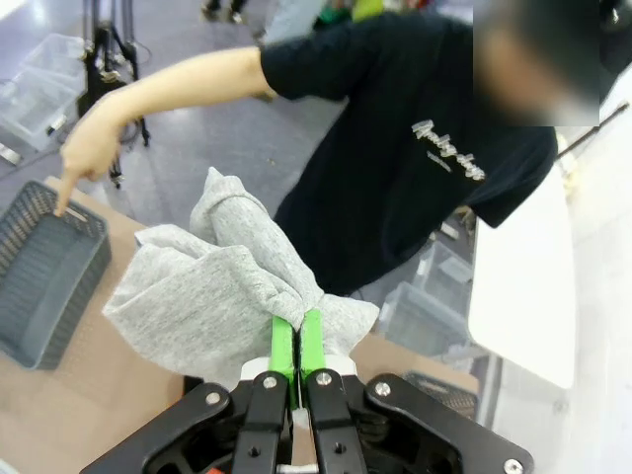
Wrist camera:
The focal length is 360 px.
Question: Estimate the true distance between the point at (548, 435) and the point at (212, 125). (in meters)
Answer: 2.49

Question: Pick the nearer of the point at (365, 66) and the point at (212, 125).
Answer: point at (365, 66)

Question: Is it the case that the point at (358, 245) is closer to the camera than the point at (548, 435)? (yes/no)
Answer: Yes

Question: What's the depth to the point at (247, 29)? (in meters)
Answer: 2.39

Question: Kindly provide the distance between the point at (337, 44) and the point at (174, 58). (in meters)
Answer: 2.06

